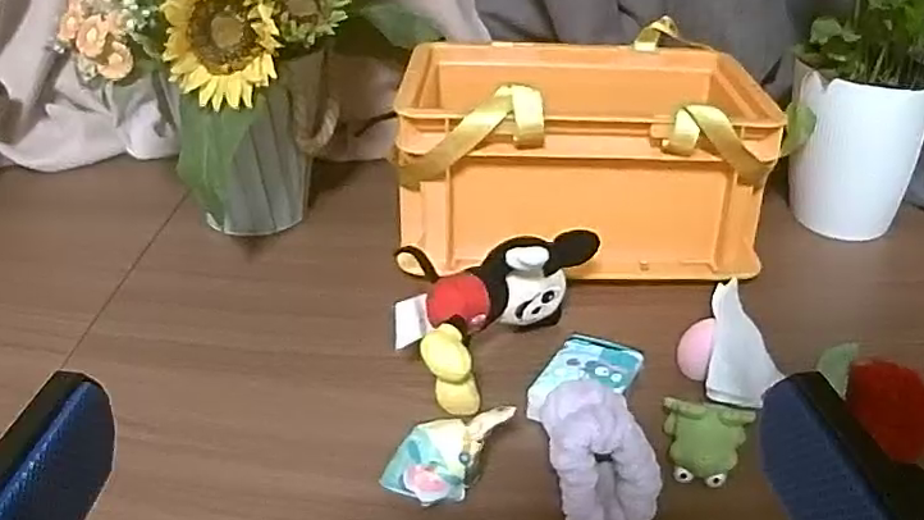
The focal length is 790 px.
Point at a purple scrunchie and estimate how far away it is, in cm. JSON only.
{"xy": [607, 456], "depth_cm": 35.3}
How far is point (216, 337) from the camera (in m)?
0.538
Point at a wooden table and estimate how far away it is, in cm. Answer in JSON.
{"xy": [216, 514], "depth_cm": 38.7}
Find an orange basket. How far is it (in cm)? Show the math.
Position in the image: (581, 168)
Edge pixels: (393, 149), (772, 172)
Span in pixels = √((772 − 393)² + (172 − 149)²) = 380 px
Physical span ≈ 27.4 cm
Distance = focal length × physical span / span in pixels = 790 × 27.4 / 380 = 57.0 cm
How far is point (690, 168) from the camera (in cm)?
55.0
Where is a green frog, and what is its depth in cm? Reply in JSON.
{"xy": [703, 439], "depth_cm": 39.0}
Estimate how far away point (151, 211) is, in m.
0.712
